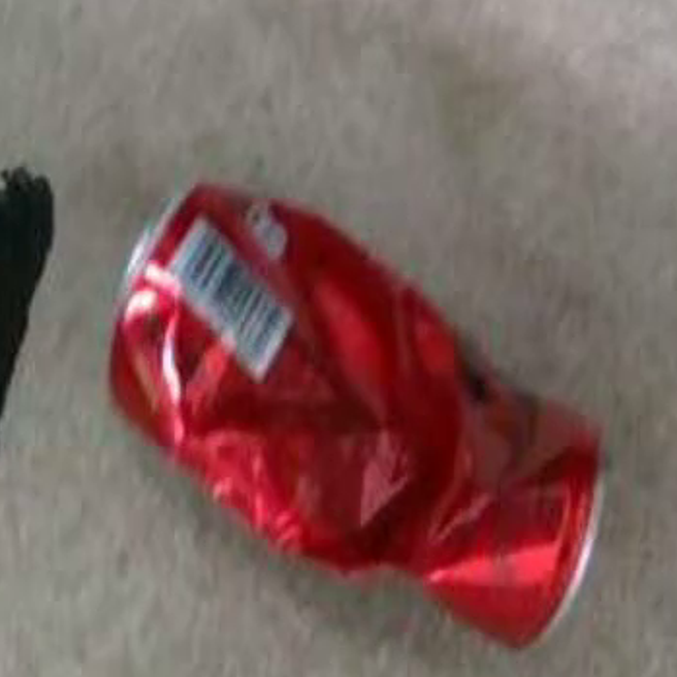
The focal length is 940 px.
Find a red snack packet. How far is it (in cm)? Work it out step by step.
Position in the image: (299, 375)
Endpoints: (265, 536), (440, 313)
Apparent span = sqrt((440 - 265)**2 + (536 - 313)**2) = 283 px
Physical span ~ 7.5 cm
Distance from the camera = focal length * physical span / apparent span = 940 * 7.5 / 283 = 24.9 cm
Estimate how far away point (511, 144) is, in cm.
33.7
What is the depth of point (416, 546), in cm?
23.2
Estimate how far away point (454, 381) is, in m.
0.27
